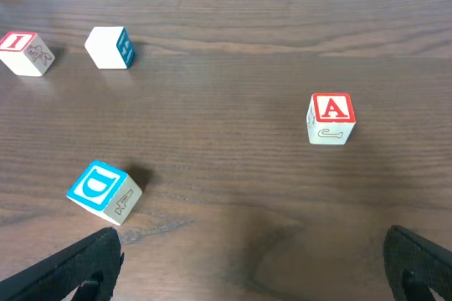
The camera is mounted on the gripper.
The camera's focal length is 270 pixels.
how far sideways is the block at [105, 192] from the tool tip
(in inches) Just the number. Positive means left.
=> 4
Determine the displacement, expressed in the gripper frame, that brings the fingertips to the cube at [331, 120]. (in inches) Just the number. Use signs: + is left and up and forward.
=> -2, 0, 5
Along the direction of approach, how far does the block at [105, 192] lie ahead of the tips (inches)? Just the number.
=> 3
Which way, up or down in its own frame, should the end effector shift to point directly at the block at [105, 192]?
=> down
